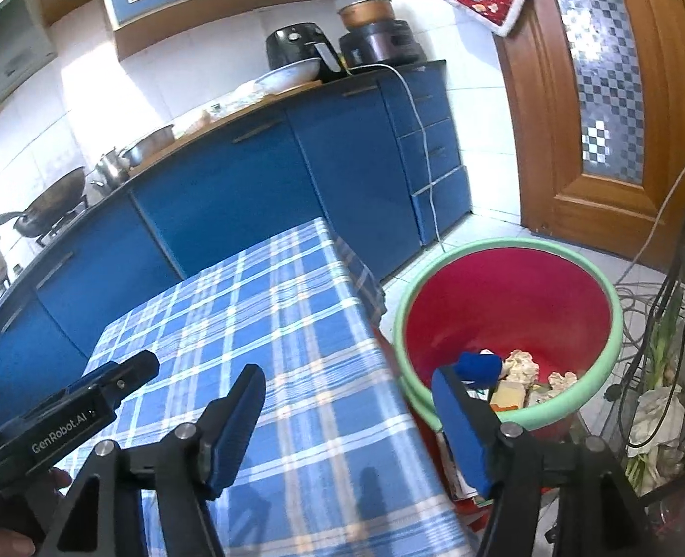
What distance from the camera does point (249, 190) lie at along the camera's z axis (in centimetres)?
78.1

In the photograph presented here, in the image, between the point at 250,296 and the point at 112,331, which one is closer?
the point at 250,296

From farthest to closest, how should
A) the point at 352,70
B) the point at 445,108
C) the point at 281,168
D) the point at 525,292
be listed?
the point at 445,108
the point at 352,70
the point at 281,168
the point at 525,292

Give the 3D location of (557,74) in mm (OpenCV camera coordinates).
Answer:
(708, -697, 652)

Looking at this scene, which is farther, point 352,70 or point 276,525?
point 352,70

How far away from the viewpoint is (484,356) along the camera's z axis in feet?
1.365

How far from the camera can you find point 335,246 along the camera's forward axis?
17.47 inches

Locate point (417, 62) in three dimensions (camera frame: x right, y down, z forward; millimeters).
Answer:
(300, -894, 997)

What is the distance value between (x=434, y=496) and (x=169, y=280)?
782 mm

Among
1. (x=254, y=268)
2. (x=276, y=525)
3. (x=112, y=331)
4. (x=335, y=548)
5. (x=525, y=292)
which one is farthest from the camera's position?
(x=112, y=331)

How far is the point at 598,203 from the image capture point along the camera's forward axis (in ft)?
2.659

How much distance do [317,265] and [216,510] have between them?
1.049 feet

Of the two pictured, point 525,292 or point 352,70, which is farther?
point 352,70

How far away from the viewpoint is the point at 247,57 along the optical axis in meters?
1.036

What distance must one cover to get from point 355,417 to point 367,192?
0.905 metres

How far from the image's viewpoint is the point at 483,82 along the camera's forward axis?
948 millimetres

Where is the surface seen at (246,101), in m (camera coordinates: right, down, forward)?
(-0.288, -0.529, 0.764)

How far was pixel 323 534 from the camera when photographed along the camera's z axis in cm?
14.6

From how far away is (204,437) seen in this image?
0.225ft

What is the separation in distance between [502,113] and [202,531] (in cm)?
136.7

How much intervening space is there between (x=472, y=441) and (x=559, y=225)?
1.291 meters

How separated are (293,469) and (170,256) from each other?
684 millimetres

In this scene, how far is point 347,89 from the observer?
84.2 cm
